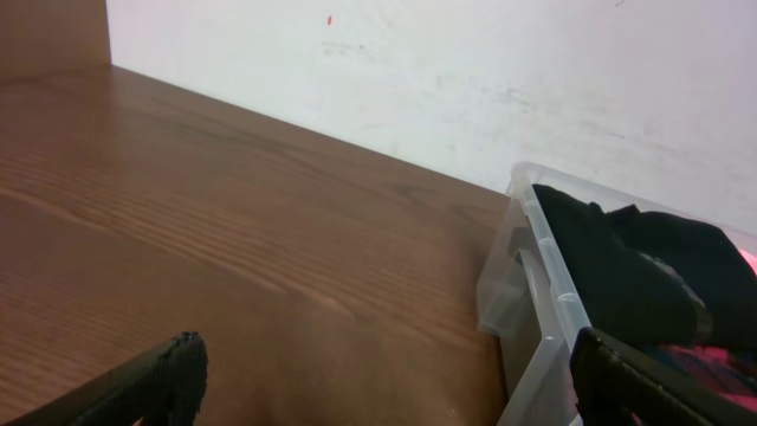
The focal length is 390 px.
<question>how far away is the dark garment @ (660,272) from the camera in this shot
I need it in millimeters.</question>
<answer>253</answer>
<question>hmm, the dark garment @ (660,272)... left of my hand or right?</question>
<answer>right</answer>
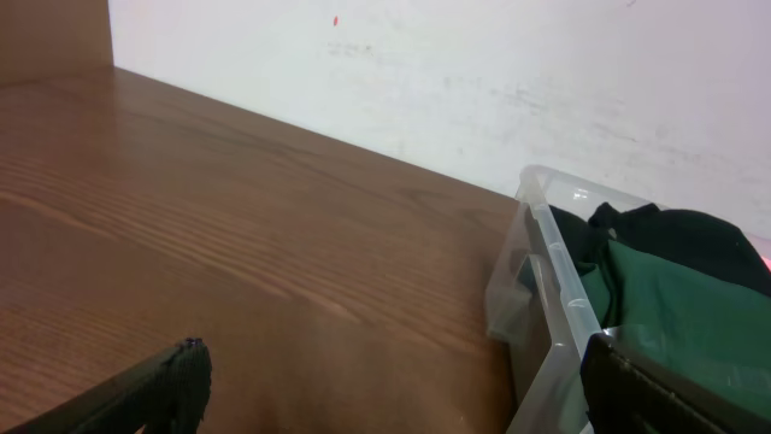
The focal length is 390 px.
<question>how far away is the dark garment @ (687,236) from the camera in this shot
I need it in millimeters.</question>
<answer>298</answer>
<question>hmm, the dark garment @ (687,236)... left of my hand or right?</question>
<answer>right</answer>
